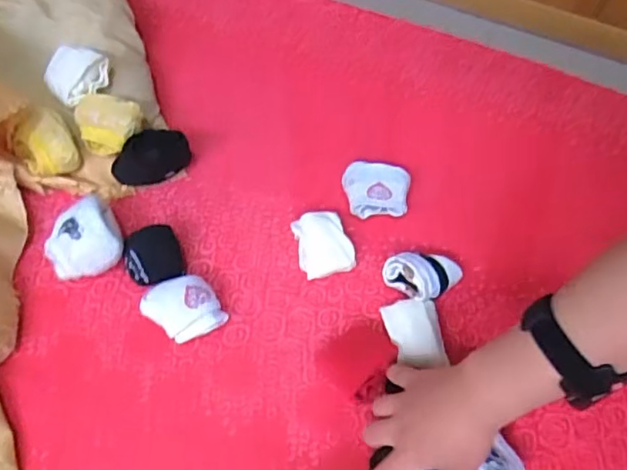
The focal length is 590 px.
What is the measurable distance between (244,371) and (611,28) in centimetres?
149.9

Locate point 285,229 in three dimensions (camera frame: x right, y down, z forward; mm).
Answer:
(-32, -6, 675)

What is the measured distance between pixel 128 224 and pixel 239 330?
0.613ft

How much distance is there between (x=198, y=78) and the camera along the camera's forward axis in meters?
0.813

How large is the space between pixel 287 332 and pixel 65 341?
224 mm

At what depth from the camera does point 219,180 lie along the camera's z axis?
0.719 metres

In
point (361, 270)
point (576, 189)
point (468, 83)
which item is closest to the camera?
point (361, 270)

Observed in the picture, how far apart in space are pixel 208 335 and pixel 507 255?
0.347m

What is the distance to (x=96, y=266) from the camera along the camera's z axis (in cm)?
61.7

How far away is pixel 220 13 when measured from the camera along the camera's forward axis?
2.899 ft

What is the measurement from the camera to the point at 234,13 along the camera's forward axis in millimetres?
884

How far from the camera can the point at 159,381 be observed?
57.1cm

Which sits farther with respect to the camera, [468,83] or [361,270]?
[468,83]

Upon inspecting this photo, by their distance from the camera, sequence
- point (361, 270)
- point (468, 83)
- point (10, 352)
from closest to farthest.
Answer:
point (10, 352), point (361, 270), point (468, 83)

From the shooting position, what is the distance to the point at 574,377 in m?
0.382

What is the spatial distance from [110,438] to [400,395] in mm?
270

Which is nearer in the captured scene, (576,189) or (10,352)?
(10,352)

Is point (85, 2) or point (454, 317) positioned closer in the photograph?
point (454, 317)

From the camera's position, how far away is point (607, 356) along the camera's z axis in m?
0.367

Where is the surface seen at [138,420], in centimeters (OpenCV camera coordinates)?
(-16.5, 17.5, 55.2)

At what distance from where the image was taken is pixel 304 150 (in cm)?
75.6

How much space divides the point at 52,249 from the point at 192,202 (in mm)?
160

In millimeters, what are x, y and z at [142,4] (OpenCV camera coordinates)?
(-251, -341, 880)
